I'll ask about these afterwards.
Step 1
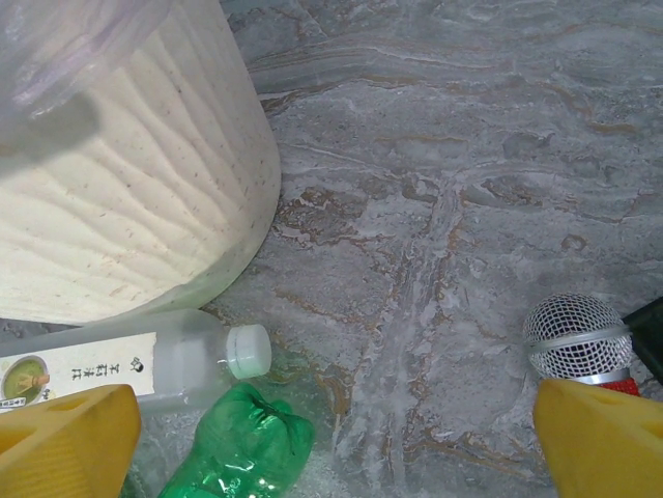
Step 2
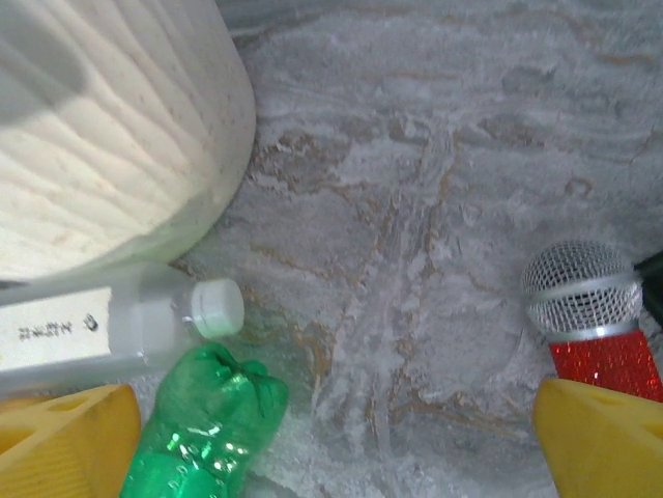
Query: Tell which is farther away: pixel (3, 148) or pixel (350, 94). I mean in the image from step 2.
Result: Pixel (350, 94) sits farther back.
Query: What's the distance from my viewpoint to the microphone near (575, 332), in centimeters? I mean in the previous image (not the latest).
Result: 19.5 cm or so.
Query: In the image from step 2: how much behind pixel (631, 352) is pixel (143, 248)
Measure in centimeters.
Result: 5.6 cm, approximately.
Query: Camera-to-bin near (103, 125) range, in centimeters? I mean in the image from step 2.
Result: The camera is 15.5 cm from the bin near (103, 125).
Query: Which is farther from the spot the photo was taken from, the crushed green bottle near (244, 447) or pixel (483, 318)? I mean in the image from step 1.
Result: Pixel (483, 318) is more distant.
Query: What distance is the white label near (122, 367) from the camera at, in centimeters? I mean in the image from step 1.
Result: Somewhere near 22.2 cm.
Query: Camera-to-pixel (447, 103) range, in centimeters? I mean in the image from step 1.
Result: That's 30.8 cm.
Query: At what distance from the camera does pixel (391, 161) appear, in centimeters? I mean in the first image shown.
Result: It's roughly 30.1 cm from the lens.
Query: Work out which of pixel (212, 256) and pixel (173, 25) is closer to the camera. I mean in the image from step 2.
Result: The nearer one is pixel (173, 25).
